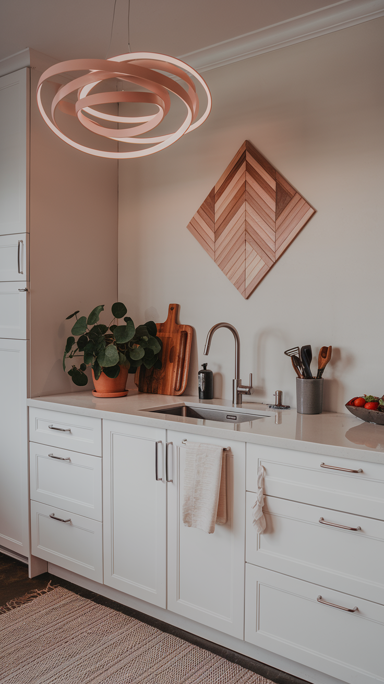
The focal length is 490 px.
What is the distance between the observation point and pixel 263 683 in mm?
1738

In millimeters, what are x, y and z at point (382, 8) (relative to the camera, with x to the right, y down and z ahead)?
(790, -1382, 2014)

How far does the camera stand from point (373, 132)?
6.78 feet

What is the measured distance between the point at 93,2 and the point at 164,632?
2.74m

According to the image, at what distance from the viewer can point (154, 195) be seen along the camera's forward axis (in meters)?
2.90

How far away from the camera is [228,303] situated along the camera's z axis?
257 cm

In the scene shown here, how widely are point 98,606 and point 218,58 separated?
277 cm

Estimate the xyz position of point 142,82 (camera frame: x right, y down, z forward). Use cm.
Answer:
(-16, -86, 160)

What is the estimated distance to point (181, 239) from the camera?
9.05 feet

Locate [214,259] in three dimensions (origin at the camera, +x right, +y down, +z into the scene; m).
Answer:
(0.12, -0.44, 2.61)

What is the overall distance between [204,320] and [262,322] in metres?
0.36

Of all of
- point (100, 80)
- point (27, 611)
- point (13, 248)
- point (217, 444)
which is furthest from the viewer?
point (13, 248)

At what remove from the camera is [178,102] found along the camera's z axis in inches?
109

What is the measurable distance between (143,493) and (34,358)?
98 centimetres

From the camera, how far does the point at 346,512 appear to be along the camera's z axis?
5.09 feet

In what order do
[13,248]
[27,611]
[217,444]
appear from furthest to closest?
1. [13,248]
2. [27,611]
3. [217,444]

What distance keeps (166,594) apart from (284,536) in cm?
67

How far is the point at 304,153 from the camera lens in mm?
2273

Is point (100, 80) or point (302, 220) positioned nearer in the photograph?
point (100, 80)

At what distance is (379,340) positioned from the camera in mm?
2066

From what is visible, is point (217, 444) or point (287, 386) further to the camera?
point (287, 386)

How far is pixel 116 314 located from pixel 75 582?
1.41 metres
